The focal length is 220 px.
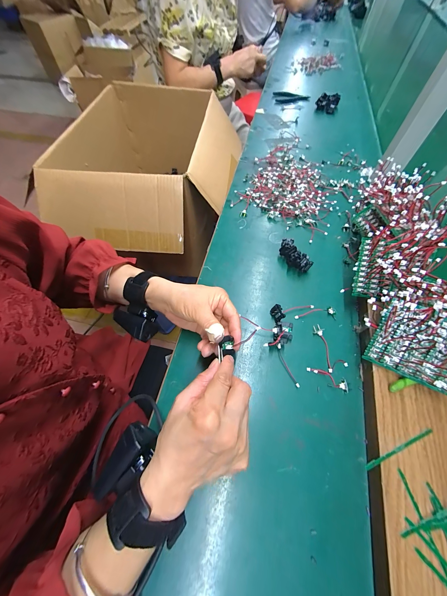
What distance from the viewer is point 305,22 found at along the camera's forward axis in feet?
3.841

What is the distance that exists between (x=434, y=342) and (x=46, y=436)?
1.326ft

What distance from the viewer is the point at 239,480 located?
0.245 m

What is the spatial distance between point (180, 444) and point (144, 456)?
6.9 cm

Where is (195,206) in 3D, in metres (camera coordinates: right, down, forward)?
(-0.079, -0.256, 0.614)

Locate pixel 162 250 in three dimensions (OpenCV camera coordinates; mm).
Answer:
(-150, -116, 544)

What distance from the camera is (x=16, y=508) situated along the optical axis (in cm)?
17.3

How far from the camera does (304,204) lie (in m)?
0.447

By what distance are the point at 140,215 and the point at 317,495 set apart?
58.0 cm

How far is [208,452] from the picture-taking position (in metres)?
0.184

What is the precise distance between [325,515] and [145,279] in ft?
1.126

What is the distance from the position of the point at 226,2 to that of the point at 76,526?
142.7 centimetres

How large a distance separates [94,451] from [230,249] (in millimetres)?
366

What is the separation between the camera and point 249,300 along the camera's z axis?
1.151 feet

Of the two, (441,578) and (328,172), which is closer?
(441,578)

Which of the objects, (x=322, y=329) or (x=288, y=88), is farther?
(x=288, y=88)

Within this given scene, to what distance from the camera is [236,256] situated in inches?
15.63

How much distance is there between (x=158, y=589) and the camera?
206 millimetres

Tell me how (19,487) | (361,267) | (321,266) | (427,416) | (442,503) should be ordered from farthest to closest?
(321,266)
(361,267)
(427,416)
(442,503)
(19,487)

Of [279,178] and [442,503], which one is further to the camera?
[279,178]

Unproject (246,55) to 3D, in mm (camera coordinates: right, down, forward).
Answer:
(82, -857, 780)

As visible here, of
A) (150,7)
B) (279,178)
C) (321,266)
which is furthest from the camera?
(150,7)

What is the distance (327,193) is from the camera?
18.44 inches
